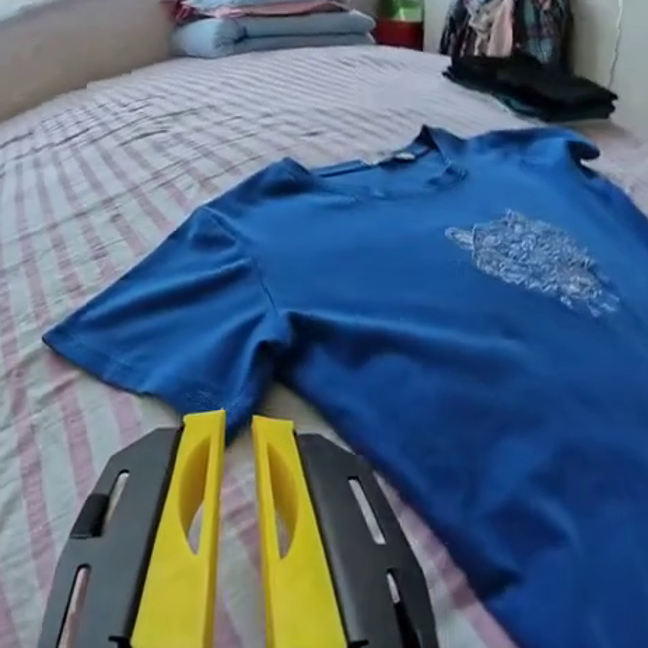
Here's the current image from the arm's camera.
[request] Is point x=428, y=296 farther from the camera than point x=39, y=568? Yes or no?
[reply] yes
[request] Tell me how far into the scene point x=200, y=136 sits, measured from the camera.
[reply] around 63.1 centimetres
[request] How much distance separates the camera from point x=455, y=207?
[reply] around 44.3 centimetres
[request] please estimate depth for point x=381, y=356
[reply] around 27.6 centimetres
